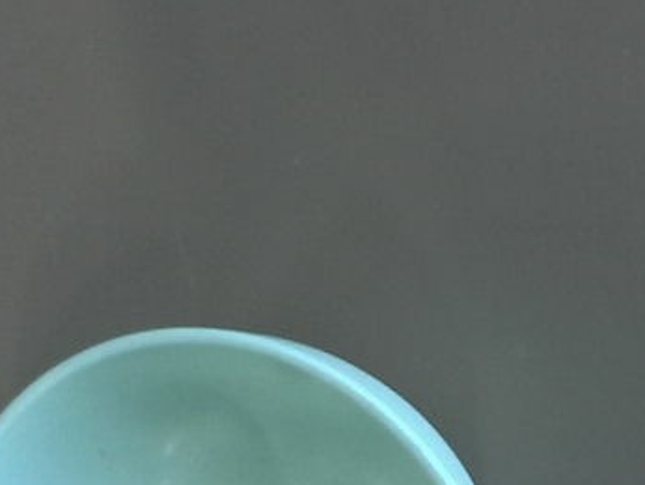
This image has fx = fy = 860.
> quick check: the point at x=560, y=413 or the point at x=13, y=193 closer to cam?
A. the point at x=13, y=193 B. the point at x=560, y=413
B
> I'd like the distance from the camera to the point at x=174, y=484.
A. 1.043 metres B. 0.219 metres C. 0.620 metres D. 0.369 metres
B
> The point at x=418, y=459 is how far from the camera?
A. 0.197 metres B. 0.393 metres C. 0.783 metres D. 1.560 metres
A
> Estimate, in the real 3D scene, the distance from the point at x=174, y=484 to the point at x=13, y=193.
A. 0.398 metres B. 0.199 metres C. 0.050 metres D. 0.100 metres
D
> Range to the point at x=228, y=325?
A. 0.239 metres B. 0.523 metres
A
